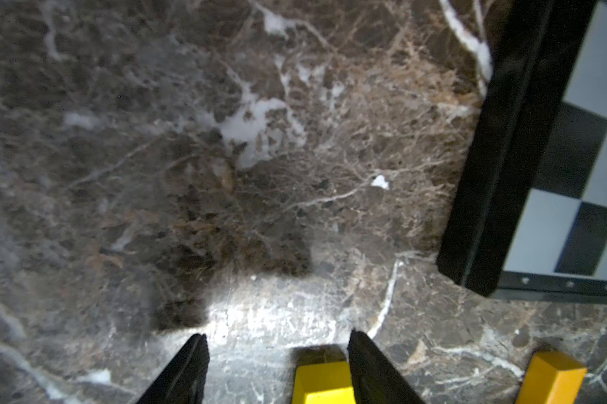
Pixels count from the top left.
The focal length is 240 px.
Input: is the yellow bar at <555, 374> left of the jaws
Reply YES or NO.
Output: NO
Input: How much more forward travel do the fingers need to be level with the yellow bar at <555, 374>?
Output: 30 mm
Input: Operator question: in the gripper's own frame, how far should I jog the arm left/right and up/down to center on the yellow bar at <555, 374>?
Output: right 179 mm, down 72 mm
